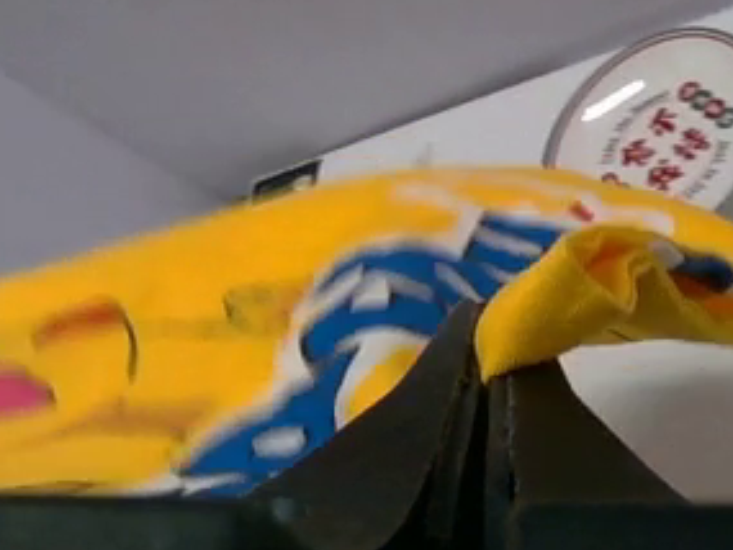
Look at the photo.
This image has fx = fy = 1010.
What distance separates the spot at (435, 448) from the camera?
9.2 cm
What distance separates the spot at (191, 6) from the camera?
91.0 cm
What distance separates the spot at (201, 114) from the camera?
106.0 cm
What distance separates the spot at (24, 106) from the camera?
105.6 cm
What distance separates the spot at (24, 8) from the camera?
95.6 cm
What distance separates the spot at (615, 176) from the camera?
76.5 cm
